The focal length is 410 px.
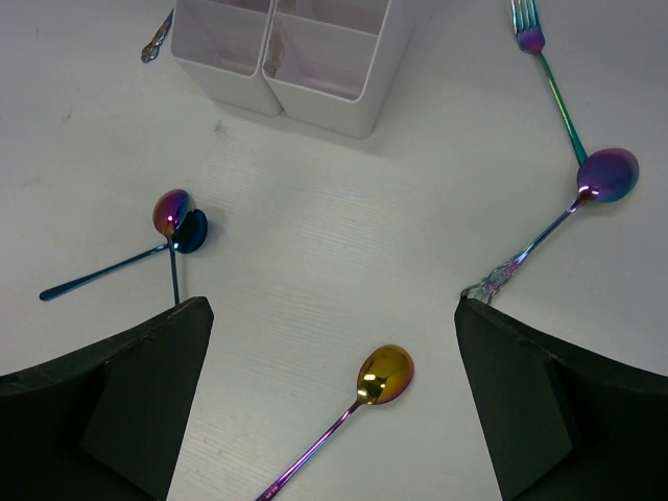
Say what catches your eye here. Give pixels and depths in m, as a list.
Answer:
- rainbow fork (548,72): 0.372 m
- rainbow spoon (172,212): 0.399 m
- containers (292,52): 0.374 m
- gold spoon (384,375): 0.338 m
- purple spoon (609,173): 0.333 m
- blue spoon (191,230): 0.388 m

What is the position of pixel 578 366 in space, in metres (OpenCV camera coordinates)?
(0.049, 0.023, 0.081)

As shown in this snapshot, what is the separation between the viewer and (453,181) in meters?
0.372

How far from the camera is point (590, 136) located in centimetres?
35.8

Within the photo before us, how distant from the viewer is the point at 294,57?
38.0cm

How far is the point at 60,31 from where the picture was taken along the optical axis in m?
0.497

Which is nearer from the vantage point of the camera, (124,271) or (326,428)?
(326,428)

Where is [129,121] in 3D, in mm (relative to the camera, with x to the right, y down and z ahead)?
(-222, -141, 452)

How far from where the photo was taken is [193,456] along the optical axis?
368 millimetres

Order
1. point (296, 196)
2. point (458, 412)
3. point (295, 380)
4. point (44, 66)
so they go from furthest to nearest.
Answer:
1. point (44, 66)
2. point (296, 196)
3. point (295, 380)
4. point (458, 412)

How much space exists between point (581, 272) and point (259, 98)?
0.324 meters

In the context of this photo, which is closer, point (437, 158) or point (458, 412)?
point (458, 412)

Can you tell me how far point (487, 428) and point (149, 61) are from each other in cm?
50.2

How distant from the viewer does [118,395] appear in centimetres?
8.8

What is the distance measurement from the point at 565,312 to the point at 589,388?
0.304 meters

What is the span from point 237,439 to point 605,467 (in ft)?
1.149

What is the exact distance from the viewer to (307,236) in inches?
15.27

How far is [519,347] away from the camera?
0.096m
